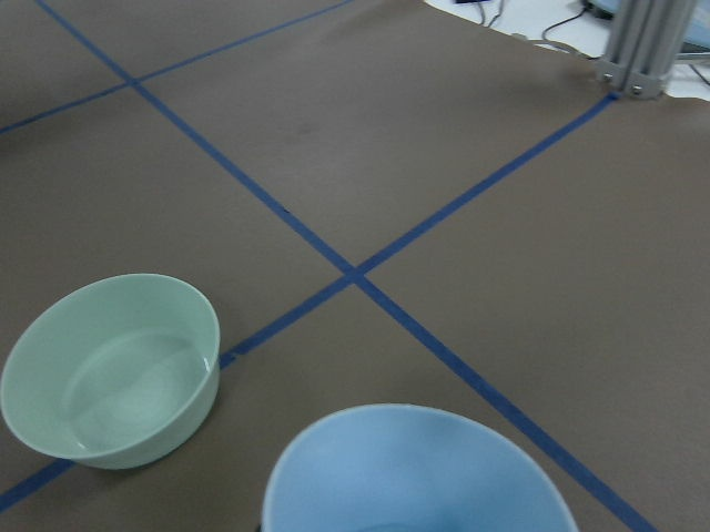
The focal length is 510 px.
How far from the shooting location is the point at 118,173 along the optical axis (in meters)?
0.476

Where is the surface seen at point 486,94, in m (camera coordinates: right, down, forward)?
(0.140, -0.181, 0.546)

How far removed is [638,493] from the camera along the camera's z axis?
0.271 meters

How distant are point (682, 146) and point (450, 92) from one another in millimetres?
228

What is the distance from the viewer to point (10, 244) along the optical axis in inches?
16.45

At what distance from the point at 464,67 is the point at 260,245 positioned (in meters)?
0.345

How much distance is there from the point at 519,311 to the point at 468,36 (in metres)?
0.430

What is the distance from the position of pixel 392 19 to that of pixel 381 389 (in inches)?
21.45

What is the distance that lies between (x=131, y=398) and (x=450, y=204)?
0.280 m

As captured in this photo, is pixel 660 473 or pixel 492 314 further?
pixel 492 314

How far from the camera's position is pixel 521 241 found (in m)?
0.399

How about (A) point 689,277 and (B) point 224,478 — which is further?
(A) point 689,277

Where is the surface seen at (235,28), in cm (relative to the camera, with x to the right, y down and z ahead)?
(-15.8, -31.3, 67.9)

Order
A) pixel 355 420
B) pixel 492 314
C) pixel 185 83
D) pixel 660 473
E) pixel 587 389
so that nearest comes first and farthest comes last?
pixel 355 420, pixel 660 473, pixel 587 389, pixel 492 314, pixel 185 83

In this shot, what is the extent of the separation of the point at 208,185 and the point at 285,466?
0.330 m

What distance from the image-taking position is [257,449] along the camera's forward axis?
29.5 centimetres

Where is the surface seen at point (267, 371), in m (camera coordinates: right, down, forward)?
(-0.056, 0.069, 0.330)

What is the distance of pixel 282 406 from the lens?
31.3 cm

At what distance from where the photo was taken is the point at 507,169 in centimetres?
46.0

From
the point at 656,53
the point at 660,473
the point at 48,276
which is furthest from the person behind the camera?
the point at 656,53

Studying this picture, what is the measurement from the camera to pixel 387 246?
1.312 feet

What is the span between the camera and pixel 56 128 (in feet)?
1.744

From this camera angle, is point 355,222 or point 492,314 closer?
point 492,314
